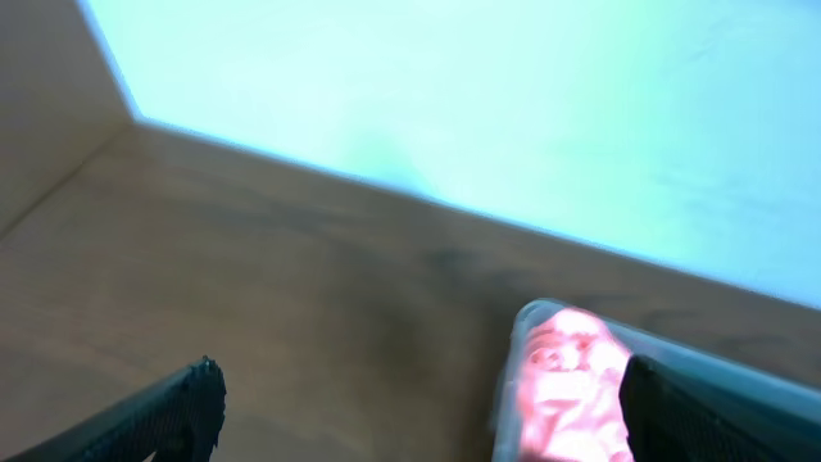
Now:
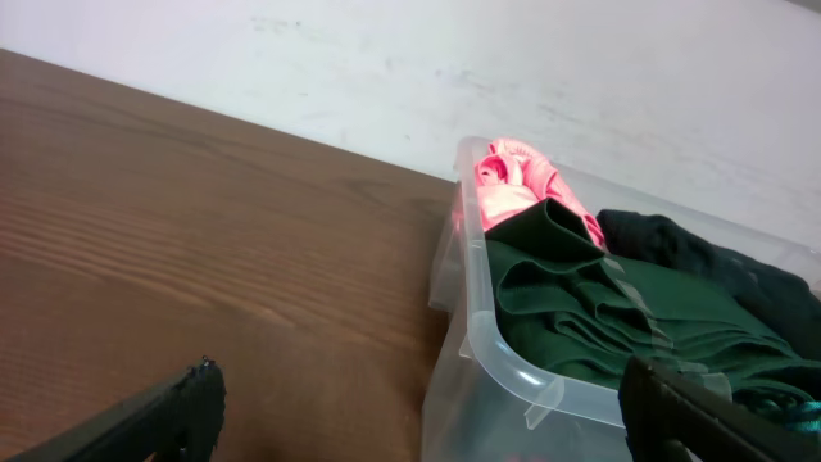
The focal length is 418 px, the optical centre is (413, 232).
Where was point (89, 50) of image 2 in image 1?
[215, 125]
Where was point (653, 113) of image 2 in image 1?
[800, 189]
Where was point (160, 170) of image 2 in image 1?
[278, 274]
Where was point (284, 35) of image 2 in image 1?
[372, 115]
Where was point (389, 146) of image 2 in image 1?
[478, 204]
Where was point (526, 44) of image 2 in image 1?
[633, 123]
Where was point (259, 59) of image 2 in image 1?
[352, 133]
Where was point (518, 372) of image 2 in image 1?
out of view
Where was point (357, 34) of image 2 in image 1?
[442, 114]
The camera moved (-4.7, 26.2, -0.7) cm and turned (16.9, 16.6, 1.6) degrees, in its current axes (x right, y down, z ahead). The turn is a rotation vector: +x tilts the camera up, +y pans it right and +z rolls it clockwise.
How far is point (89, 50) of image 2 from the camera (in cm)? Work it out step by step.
In image 1: (215, 125)
Lens distortion: small
With the camera's turn undone = (215, 125) rotated by (-16.9, -16.6, -1.6) degrees = (46, 251)
Parallax in y = 251 - 50 = 201 px
Pixels from centre = 251 - 232 = 19 px
Depth = (focal length * move down - pixels from centre * move ahead) / parallax = (418 * 26.2 - 19 * (-0.7)) / 201 = (10951.6 - (-13.3)) / 201 = 10964.9 / 201 = 54.6 cm
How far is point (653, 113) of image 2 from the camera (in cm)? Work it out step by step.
In image 1: (800, 189)
Lens distortion: small
With the camera's turn undone = (800, 189) rotated by (-16.9, -16.6, -1.6) degrees = (621, 303)
Parallax in y = 303 - 113 = 190 px
Pixels from centre = 303 - 232 = 71 px
Depth = (focal length * move down - pixels from centre * move ahead) / parallax = (418 * 26.2 - 71 * (-0.7)) / 190 = (10951.6 - (-49.7)) / 190 = 11001.3 / 190 = 57.9 cm
